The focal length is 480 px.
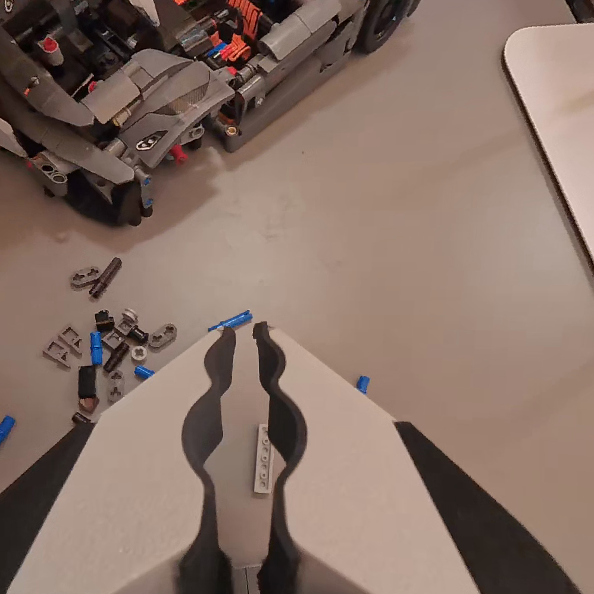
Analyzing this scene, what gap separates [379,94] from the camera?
33.3 centimetres

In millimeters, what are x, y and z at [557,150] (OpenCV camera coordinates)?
(159, -85, 338)

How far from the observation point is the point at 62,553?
0.060 meters

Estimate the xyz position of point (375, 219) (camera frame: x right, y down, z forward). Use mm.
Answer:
(43, -40, 292)

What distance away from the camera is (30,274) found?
233 mm

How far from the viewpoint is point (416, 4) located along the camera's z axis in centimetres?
34.6

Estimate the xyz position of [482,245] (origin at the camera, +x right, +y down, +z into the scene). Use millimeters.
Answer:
(105, -25, 300)

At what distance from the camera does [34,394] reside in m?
0.209

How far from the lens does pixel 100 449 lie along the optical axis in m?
0.080

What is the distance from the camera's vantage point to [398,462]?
8.4 centimetres

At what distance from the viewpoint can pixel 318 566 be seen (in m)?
0.063

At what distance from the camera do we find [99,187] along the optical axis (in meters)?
0.239
